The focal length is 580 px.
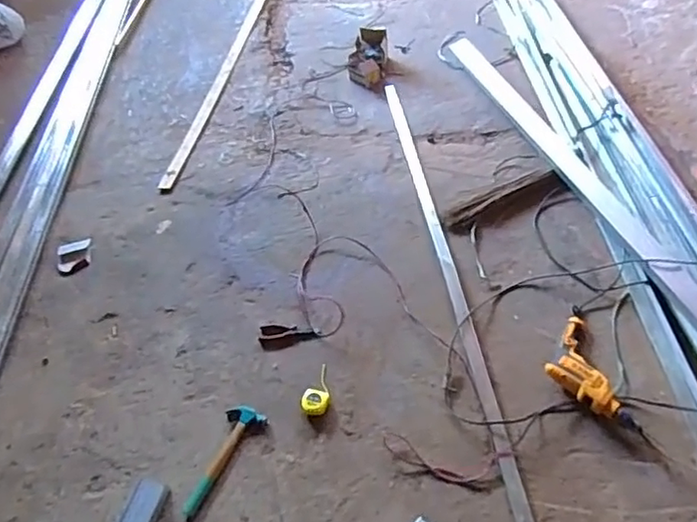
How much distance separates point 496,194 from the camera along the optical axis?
183.9cm

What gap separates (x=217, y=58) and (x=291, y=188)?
0.886 m

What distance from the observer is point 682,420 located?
4.660 feet

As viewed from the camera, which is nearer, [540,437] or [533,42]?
[540,437]

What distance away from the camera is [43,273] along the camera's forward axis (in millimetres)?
1836

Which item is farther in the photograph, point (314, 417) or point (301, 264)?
point (301, 264)

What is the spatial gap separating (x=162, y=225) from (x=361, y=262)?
26.61 inches

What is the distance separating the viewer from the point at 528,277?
1699 mm

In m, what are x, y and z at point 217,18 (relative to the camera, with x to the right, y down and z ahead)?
(-0.606, -1.130, 2.576)

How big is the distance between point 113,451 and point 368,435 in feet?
2.090

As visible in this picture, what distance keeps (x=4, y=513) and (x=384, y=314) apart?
1.030 meters

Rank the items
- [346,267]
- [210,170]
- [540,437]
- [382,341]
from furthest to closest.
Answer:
[210,170] > [346,267] > [382,341] > [540,437]

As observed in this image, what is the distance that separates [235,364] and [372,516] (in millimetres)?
521

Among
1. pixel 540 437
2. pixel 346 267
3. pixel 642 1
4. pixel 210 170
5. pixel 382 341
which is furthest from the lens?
pixel 642 1

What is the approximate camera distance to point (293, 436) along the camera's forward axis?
1495 mm

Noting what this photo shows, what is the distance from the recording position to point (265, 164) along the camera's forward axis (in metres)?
2.061

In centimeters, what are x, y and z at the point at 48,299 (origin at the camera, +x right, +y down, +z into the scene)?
(-90.6, 10.6, 178.6)

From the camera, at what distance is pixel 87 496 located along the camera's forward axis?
4.812 feet

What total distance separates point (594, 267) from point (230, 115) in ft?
4.638

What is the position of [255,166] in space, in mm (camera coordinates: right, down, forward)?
(-335, -348, 2061)

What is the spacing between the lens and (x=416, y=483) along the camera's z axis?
141.1 cm

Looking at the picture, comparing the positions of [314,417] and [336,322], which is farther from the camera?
[336,322]

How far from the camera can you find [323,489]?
140.1 centimetres
